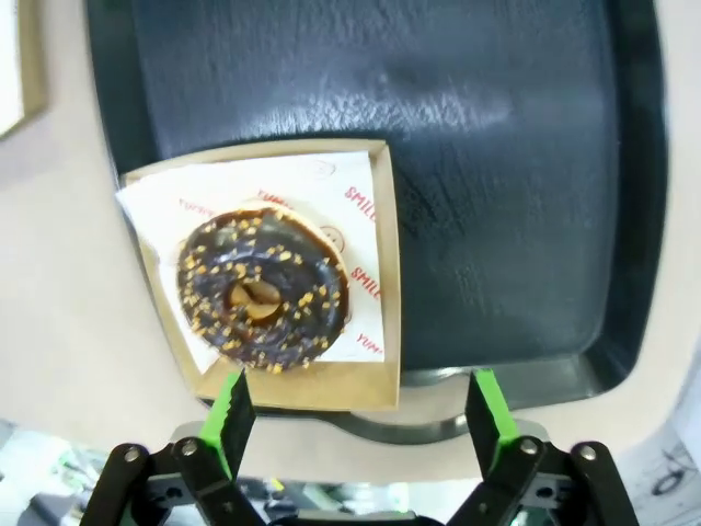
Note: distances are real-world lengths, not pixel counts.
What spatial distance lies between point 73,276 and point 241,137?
185 millimetres

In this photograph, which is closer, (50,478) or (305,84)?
(305,84)

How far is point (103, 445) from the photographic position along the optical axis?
35.1cm

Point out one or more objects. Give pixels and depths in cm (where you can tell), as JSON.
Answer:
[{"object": "black plastic tray", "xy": [470, 111], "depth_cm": 17.6}, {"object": "dark chocolate ring donut", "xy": [263, 290]}]

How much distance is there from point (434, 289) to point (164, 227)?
0.148 meters

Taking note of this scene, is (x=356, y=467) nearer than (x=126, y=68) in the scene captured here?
No

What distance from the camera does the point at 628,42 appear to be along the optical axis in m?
0.141

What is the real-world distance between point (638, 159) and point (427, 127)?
4.52 inches

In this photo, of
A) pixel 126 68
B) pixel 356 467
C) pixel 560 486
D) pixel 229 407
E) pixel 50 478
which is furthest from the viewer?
pixel 50 478

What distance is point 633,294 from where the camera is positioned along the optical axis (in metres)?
0.188

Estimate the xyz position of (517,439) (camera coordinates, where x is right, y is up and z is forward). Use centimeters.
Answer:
(4.3, -4.4, 9.2)

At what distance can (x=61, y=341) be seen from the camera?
28.9cm

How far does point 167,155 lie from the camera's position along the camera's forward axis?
0.200 meters

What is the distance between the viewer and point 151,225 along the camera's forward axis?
0.603 feet

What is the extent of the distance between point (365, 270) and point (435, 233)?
4.5 cm

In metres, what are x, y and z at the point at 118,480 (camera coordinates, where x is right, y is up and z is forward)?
(-0.056, -0.050, 0.075)

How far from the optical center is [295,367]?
212 millimetres

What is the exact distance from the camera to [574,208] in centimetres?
19.0
